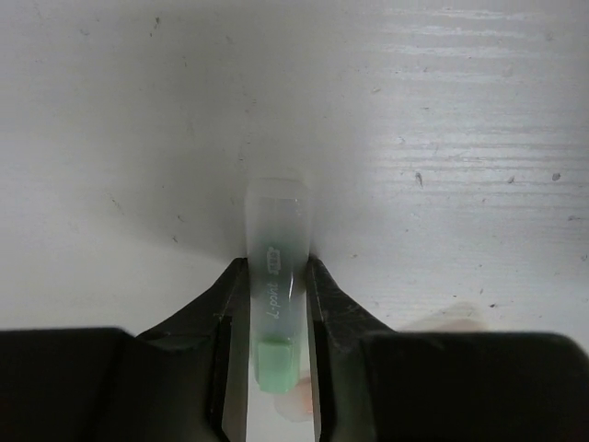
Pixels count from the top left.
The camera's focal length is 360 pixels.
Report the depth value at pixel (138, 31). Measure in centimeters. about 10.2 cm
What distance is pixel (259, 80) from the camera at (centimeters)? about 10.7 cm
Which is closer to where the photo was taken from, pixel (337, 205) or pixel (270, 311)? pixel (337, 205)
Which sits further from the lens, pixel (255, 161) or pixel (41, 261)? pixel (41, 261)
